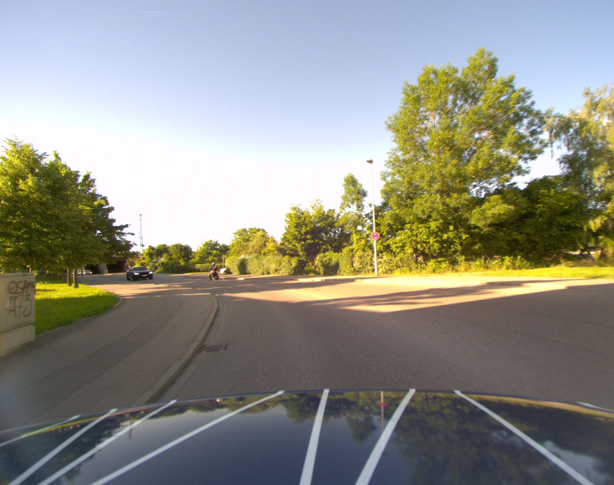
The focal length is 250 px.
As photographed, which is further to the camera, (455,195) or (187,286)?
(187,286)

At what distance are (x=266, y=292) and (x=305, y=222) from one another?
33.5 ft

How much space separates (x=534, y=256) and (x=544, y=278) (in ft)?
23.6

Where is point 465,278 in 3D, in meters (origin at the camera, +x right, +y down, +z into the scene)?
(9.07, 2.06, 13.64)

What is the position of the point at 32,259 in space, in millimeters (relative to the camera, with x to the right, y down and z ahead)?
(-12604, 851, 12897)

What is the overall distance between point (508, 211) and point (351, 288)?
901 cm

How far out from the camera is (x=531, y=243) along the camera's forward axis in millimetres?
17315

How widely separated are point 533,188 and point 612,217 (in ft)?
20.7

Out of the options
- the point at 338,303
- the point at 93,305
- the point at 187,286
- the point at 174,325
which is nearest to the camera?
the point at 174,325

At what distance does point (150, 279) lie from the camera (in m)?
33.6

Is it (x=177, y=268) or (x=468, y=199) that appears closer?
(x=468, y=199)

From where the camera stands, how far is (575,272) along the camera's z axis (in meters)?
12.2

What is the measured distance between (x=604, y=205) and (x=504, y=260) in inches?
348

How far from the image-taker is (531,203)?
16491mm

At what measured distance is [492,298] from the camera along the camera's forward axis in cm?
801

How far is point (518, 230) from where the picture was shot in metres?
16.9

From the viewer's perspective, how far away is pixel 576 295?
7.29m

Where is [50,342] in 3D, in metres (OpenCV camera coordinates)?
(-5.53, 2.20, 5.87)

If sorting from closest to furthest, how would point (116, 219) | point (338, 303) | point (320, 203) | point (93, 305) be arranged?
point (338, 303) < point (93, 305) < point (116, 219) < point (320, 203)

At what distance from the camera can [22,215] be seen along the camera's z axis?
12.5m

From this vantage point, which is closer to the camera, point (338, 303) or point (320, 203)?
point (338, 303)

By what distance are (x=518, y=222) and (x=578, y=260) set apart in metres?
4.82

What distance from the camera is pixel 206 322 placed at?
24.0 ft
